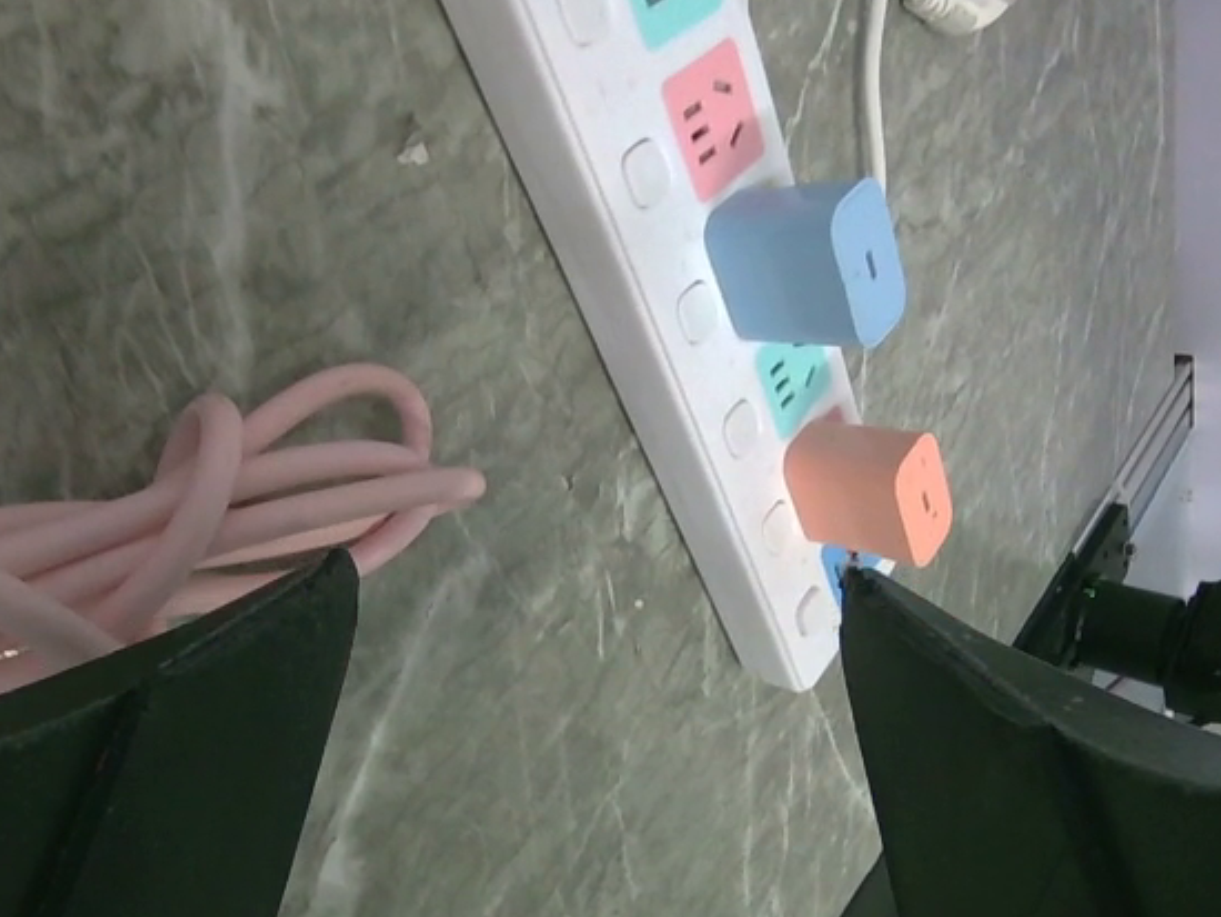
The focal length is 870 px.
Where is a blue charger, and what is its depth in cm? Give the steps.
Location: (806, 267)
Edges: (715, 273), (899, 262)
Size in pixels = √((899 − 715)² + (273 − 262)²) = 184 px
True size ≈ 5.0 cm
Distance from the camera = focal length × true size ÷ size in pixels = 870 × 5.0 ÷ 184 = 23.6 cm
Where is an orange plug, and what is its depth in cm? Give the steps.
Location: (866, 485)
Edges: (786, 479), (951, 503)
Size in pixels = √((951 − 786)² + (503 − 479)²) = 167 px
True size ≈ 5.4 cm
Distance from the camera = focal length × true size ÷ size in pixels = 870 × 5.4 ÷ 167 = 28.1 cm
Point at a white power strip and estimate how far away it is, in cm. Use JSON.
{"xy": [611, 49], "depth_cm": 21.0}
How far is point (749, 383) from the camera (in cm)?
26.9
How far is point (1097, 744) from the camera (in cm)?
7.4
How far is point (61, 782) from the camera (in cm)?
7.3
